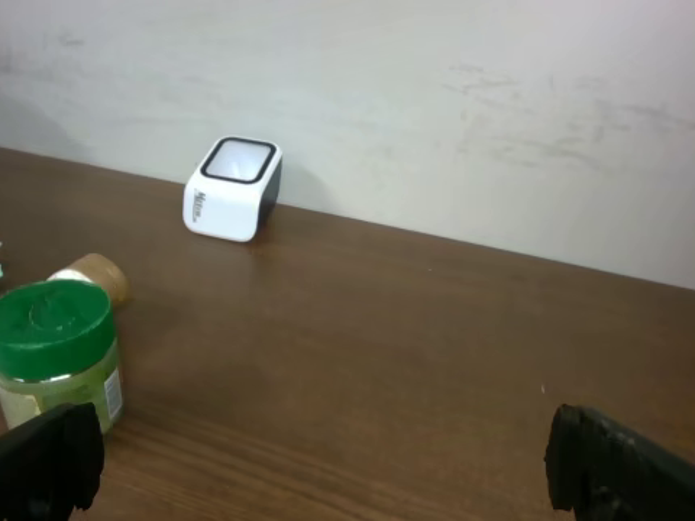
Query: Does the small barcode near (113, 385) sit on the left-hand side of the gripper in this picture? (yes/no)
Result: Yes.
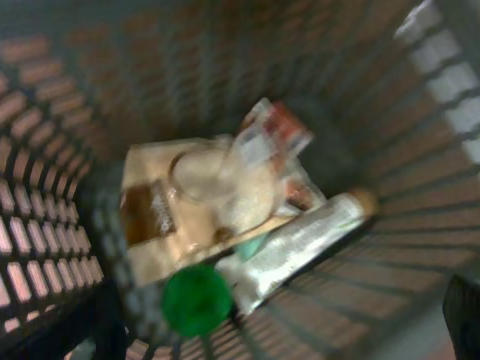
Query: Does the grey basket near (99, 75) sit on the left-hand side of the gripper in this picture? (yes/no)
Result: Yes.
